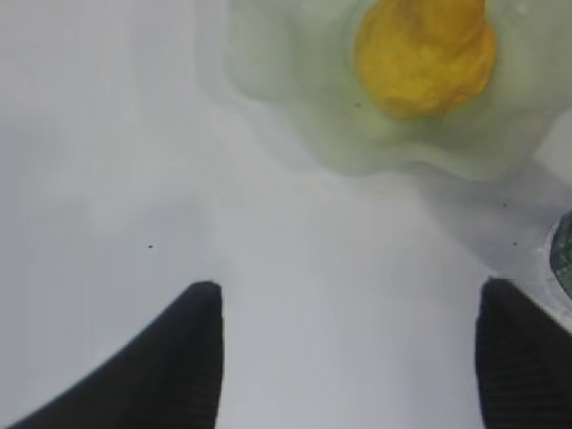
Taken left-right from the claw, the plate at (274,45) is located 40 mm to the left.
To line the gripper up with the plate in its own frame, it must move 10 mm up.
The plate lies ahead of the gripper tips, along the gripper axis, by 245 mm.
The three-part move needed to put the fingertips on the pear is 38 mm to the right, 22 mm up and 196 mm forward.
